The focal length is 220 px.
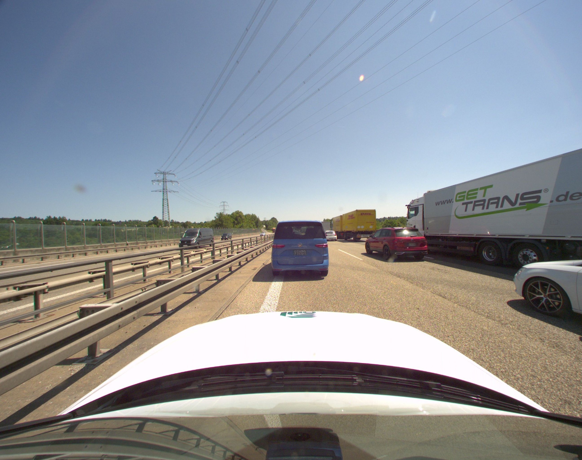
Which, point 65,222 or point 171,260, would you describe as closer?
point 171,260

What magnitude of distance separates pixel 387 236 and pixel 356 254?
9.17 ft

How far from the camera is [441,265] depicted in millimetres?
8944

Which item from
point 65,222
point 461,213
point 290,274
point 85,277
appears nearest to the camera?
point 85,277

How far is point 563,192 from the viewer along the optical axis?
243 inches

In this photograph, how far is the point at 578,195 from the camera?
19.6 ft

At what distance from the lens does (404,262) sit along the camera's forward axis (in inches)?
392

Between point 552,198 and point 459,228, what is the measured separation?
4.02 meters

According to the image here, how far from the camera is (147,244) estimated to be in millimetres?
34960

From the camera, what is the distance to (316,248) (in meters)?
6.80

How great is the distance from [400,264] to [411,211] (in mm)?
6828

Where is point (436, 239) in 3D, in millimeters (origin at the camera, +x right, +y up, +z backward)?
(8031, -599, -12371)

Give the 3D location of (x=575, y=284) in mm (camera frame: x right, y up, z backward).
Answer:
(4369, -851, -3394)

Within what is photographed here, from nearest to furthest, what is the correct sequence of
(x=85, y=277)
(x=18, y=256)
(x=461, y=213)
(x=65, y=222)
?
(x=85, y=277)
(x=461, y=213)
(x=18, y=256)
(x=65, y=222)

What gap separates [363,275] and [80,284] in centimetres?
749

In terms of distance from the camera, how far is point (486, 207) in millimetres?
8927

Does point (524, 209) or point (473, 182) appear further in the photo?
point (473, 182)

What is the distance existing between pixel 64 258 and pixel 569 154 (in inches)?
1359

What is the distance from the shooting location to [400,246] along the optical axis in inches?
405

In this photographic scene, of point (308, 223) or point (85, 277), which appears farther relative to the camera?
point (308, 223)

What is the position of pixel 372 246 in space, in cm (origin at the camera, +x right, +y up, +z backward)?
(462, -107, -1299)

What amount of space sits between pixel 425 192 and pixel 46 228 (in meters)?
32.7

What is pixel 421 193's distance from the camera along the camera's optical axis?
505 inches
